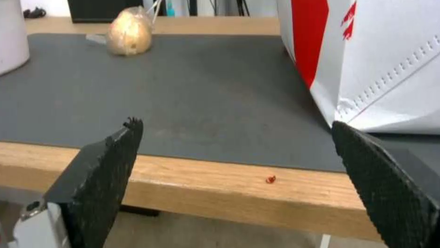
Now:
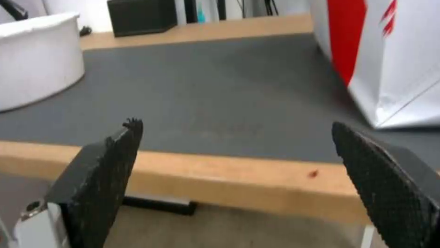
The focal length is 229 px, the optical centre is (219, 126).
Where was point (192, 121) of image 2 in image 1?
[148, 119]
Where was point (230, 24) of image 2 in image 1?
[200, 21]
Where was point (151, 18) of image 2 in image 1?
[115, 7]
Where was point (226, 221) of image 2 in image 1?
[192, 222]
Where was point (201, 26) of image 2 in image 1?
[170, 20]
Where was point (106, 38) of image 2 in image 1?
[63, 23]
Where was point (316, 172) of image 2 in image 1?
[273, 177]
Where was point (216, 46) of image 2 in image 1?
[183, 41]
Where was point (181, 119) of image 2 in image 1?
[137, 116]
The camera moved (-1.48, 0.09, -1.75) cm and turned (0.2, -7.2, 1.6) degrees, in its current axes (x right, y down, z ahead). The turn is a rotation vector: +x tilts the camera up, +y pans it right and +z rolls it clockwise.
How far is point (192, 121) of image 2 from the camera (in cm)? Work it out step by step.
Match in image 1: (148, 119)
Lens distortion: small
Without the rotation = (148, 119) rotated by (-0.2, 7.2, -1.6) degrees = (178, 122)
Disparity in x = 178 - 192 = -14 px
Pixels from centre = 178 - 219 = -41 px
Depth = (focal length * move right - pixels from centre * move ahead) / disparity = (229 * (-1.48) - (-41) * (-1.75)) / (-14) = (-338.92 - 71.75) / (-14) = -410.67 / (-14) = 29.3 cm
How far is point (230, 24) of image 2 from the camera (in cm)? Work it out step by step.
Match in image 1: (200, 21)
Lens distortion: small, but non-square pixels can throw off triangulation
Depth by eye ≈ 73.1 cm
